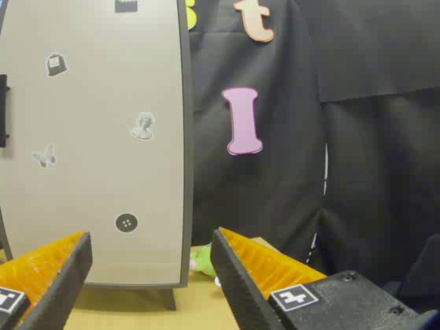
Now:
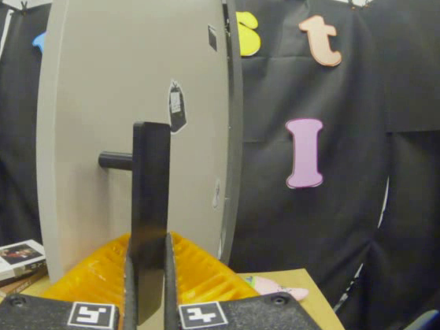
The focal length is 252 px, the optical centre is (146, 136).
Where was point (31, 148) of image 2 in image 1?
out of view
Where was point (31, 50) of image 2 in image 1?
out of view
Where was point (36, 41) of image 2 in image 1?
out of view
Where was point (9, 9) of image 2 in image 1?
out of view
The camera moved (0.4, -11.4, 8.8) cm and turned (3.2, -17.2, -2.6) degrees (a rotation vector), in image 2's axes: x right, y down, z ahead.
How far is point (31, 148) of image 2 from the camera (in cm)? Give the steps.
Match in image 1: out of view, so can't triangulate
Estimated depth: about 96.7 cm
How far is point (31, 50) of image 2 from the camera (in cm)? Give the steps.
Match in image 1: out of view, so can't triangulate
Estimated depth: about 97.5 cm
